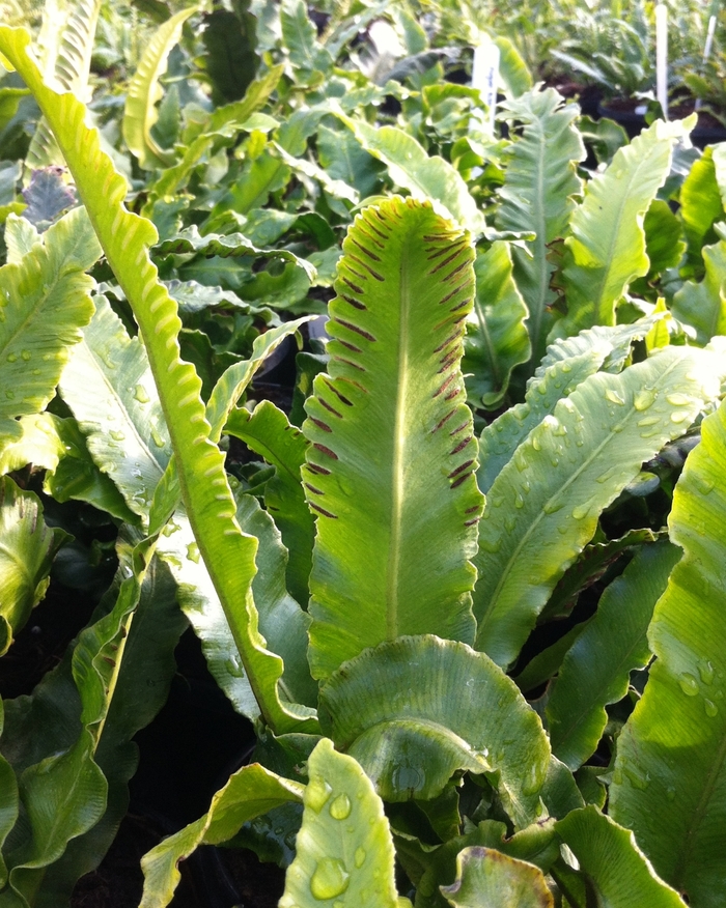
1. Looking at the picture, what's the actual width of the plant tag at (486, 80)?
roughly 0.023 meters
